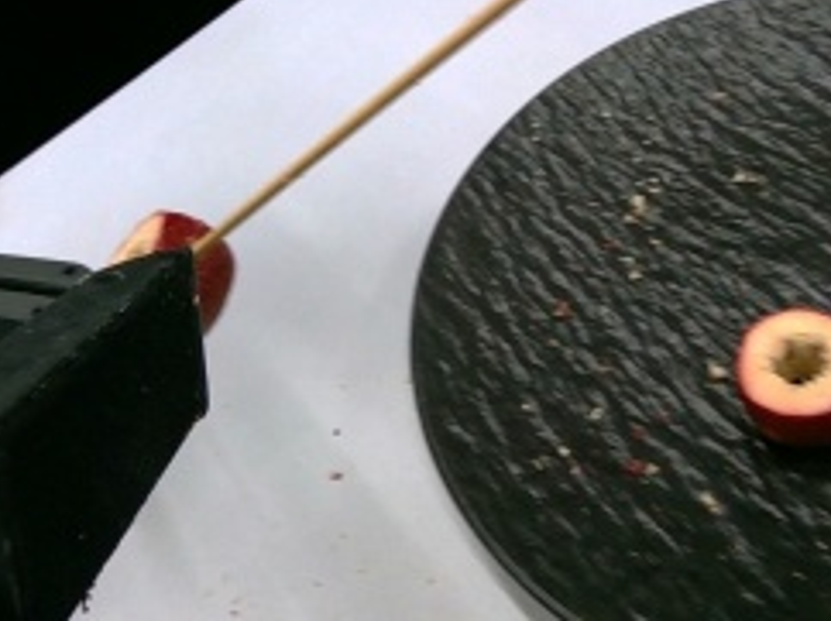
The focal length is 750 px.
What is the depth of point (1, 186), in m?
0.433
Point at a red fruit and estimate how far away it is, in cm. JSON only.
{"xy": [163, 231], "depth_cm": 16.9}
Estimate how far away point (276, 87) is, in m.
0.389
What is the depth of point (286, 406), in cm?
24.6
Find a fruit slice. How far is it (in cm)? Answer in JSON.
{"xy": [805, 372], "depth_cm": 16.2}
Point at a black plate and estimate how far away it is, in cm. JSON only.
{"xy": [825, 114], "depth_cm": 21.9}
